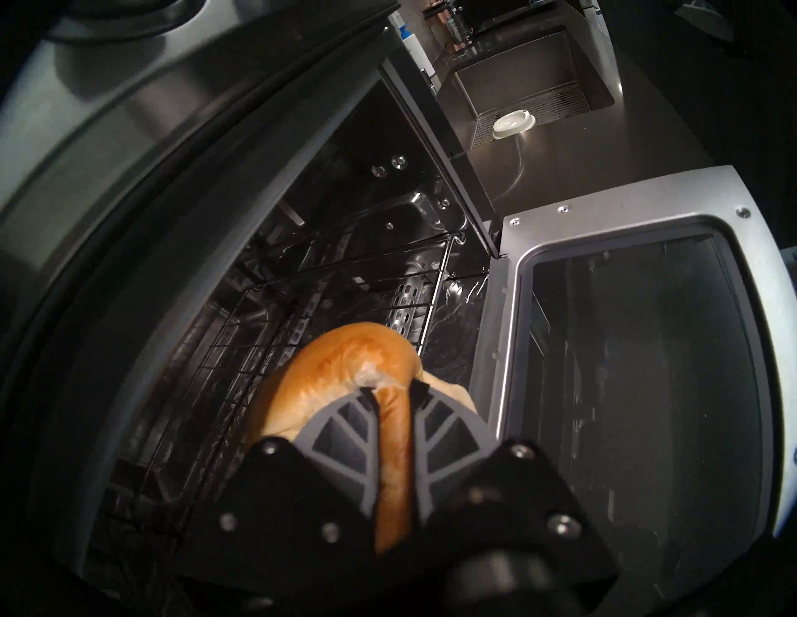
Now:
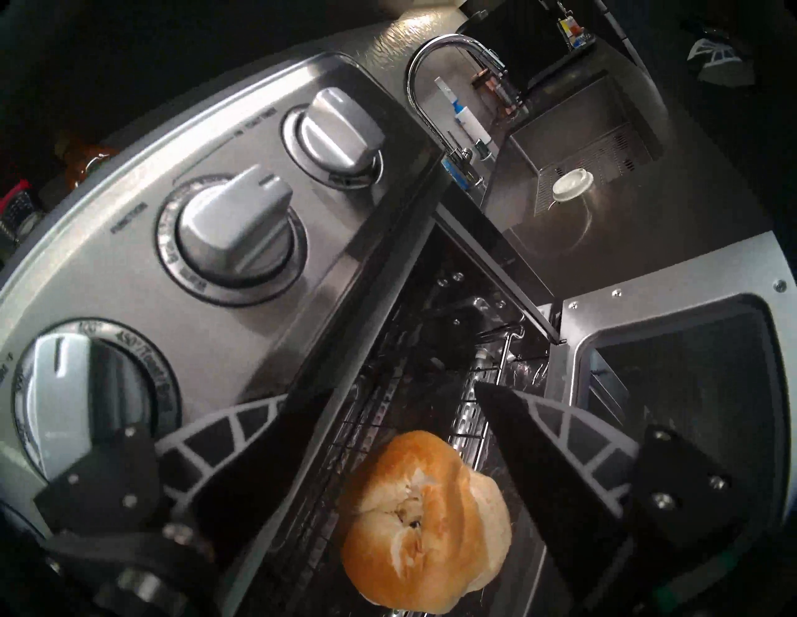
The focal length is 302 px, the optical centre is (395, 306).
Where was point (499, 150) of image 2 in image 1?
[441, 85]
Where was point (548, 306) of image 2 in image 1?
[488, 223]
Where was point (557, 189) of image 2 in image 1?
[498, 127]
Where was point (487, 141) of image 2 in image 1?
[431, 73]
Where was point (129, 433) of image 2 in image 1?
on the gripper
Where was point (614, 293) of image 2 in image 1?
[560, 209]
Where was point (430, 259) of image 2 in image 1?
[366, 135]
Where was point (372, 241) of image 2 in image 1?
[298, 35]
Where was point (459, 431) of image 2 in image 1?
hidden
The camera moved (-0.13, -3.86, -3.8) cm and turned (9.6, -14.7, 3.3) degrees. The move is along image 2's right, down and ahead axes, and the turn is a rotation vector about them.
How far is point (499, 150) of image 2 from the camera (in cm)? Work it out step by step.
Match in image 1: (441, 85)
Lens distortion: too large to triangulate
Depth ≈ 95.6 cm
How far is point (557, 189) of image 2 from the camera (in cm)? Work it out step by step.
Match in image 1: (498, 127)
Lens distortion: too large to triangulate
Depth ≈ 59.5 cm
